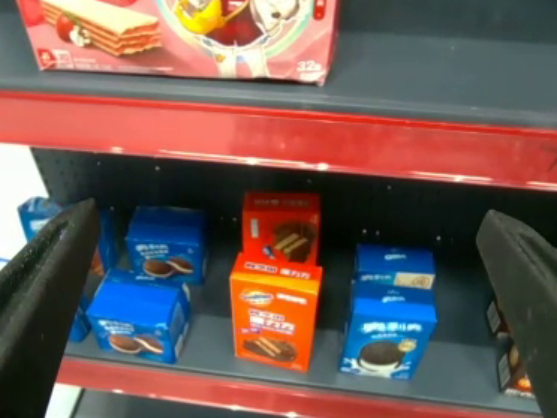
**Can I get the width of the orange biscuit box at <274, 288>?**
10.2 centimetres

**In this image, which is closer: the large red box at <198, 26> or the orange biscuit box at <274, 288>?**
the large red box

